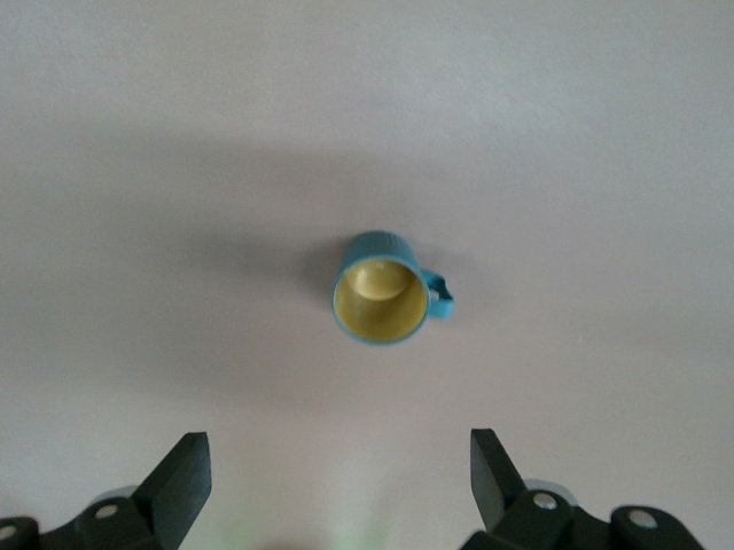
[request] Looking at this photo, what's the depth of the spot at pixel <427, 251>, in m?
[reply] I'd estimate 0.451 metres.
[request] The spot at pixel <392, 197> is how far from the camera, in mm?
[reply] I'd say 433 millimetres.
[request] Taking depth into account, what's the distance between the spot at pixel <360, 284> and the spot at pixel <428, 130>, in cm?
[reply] roughly 16.3 centimetres
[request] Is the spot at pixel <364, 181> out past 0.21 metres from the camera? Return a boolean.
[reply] true
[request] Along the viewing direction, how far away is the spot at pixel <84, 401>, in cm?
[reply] The depth is 52.3 centimetres.
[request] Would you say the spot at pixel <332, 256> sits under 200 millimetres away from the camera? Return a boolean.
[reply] false
